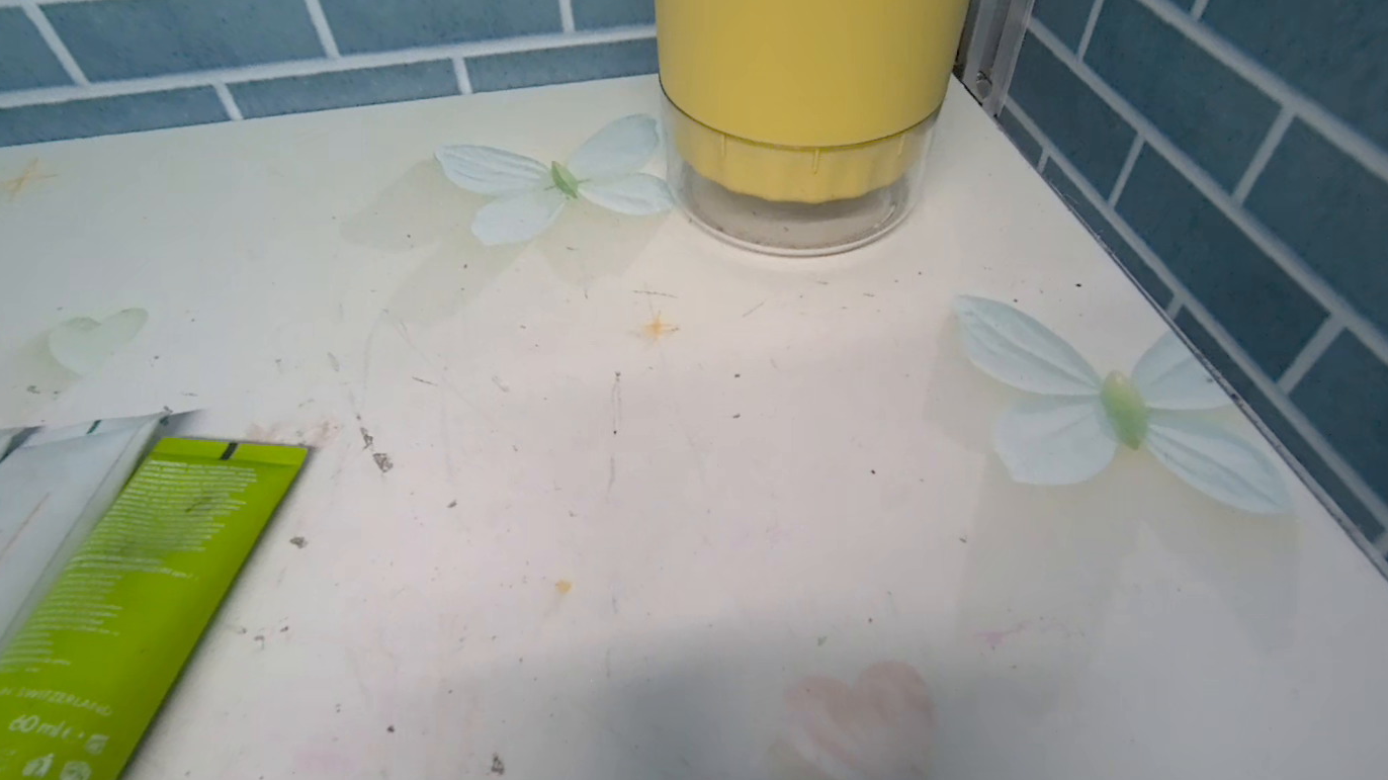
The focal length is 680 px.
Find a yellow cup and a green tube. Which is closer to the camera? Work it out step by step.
Yellow cup: at (806, 14), depth ~ 20.8 cm
Green tube: at (82, 655), depth ~ 16.1 cm
Compare the depths: 16.1 < 20.8
Answer: green tube
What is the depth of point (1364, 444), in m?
0.257
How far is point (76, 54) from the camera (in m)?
0.341
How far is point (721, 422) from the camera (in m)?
0.230
